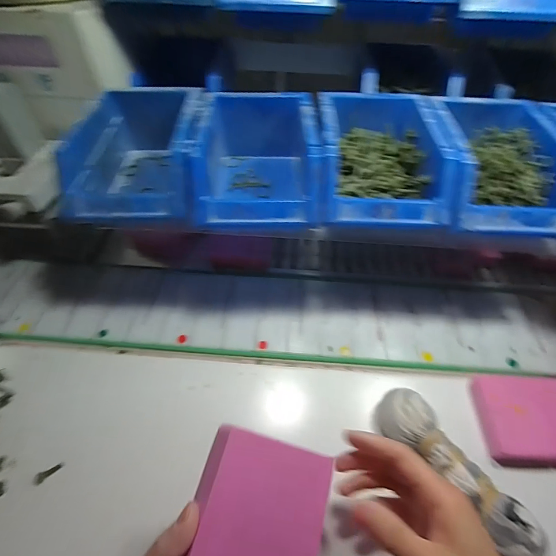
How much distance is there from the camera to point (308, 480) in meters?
0.224

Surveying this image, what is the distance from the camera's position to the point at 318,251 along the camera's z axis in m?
0.484

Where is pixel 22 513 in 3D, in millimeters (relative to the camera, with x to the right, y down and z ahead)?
(-224, 207, 281)

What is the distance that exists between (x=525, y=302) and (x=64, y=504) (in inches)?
22.46

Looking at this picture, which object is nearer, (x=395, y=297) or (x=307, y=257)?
(x=395, y=297)

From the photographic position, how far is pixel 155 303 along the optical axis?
418 mm

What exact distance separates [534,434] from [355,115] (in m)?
0.392

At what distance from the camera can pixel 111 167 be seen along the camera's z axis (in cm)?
41.1

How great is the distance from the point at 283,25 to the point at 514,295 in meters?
0.521

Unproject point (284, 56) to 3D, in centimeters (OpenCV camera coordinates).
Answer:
(1.2, -36.3, 55.4)

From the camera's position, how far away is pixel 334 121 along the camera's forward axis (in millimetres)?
350

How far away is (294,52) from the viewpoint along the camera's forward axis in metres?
0.550

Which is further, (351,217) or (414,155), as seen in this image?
(414,155)

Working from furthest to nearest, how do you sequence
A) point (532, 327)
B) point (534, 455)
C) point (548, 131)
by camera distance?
point (532, 327), point (548, 131), point (534, 455)

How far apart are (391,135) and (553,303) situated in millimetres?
315

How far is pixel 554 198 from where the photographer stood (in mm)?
330

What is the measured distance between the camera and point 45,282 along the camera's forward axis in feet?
1.457

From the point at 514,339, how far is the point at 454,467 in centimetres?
19.0

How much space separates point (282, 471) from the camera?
0.219 metres

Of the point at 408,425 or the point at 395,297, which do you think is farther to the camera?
the point at 395,297

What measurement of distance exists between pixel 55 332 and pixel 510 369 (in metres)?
0.534

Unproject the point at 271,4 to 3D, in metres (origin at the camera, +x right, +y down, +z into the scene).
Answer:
(-0.007, -0.298, 0.370)

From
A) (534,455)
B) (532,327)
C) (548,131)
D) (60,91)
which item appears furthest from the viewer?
(60,91)
